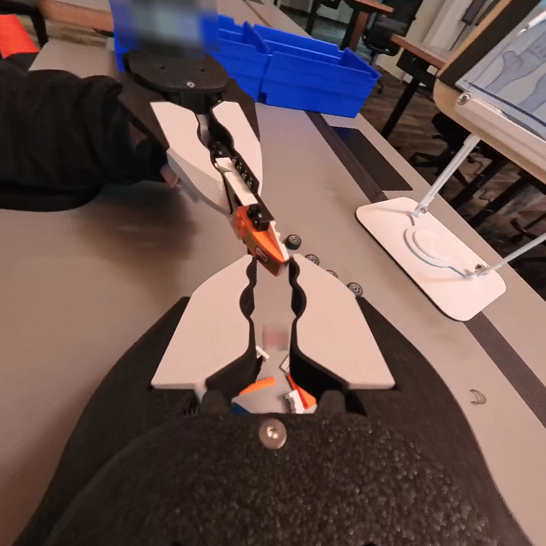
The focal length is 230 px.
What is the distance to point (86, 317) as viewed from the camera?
208 millimetres

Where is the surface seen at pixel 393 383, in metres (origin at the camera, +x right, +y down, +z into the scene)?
(0.033, 0.030, 0.063)

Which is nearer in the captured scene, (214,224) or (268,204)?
(214,224)

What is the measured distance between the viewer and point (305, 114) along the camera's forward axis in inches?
23.03

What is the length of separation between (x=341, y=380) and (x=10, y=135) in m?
0.361

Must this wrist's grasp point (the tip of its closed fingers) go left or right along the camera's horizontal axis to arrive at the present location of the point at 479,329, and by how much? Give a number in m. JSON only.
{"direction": "right", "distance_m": 0.272}

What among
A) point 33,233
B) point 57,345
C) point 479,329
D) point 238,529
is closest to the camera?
point 238,529

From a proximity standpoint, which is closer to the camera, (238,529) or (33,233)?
(238,529)

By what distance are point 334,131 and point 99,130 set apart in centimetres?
50.4

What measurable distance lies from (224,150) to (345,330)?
150mm

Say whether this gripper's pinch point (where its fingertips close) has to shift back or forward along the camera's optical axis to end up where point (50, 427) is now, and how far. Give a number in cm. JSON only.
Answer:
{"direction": "forward", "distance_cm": 1.8}

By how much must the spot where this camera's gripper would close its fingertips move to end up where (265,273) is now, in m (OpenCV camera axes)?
(-0.009, 0.009, 0.135)

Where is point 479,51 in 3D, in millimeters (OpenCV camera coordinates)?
(249, -266, 275)

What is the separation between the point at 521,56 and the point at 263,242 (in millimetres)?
364

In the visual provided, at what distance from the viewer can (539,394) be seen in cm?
26.6

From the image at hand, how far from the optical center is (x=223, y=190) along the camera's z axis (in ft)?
0.501

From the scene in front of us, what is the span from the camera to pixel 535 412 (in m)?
0.252

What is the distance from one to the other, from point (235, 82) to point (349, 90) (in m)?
0.529

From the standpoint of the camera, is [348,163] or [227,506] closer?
[227,506]

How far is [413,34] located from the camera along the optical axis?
390.1cm

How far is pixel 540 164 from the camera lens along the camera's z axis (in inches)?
8.87

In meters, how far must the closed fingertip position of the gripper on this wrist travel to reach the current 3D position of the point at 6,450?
0.217

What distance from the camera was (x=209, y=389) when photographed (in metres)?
0.064

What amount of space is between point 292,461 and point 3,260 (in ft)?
1.048

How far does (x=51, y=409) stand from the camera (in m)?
0.168

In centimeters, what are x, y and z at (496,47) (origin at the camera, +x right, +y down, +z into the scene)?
(25.7, -26.0, 26.3)

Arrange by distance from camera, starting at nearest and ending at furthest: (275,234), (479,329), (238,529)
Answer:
(238,529), (275,234), (479,329)
